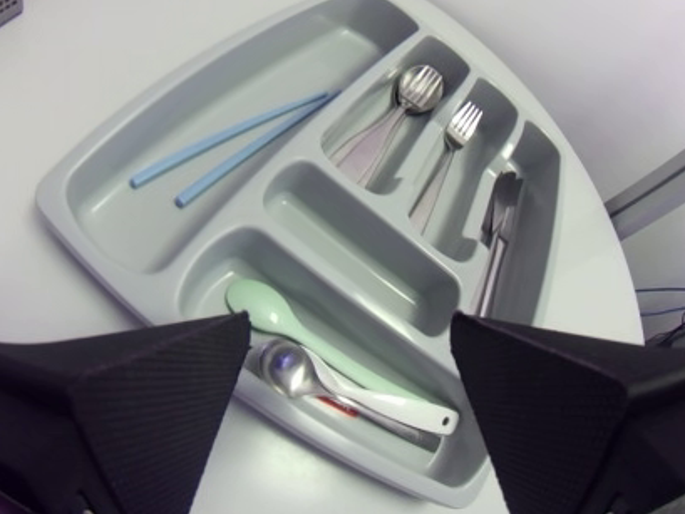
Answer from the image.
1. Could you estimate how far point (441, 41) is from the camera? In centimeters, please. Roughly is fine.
32 cm
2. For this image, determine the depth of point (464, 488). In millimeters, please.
177 mm
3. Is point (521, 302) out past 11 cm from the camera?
Yes
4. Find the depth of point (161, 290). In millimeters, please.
154 mm
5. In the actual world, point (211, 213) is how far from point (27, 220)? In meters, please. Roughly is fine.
0.11 m
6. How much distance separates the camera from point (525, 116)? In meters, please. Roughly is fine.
0.33 m
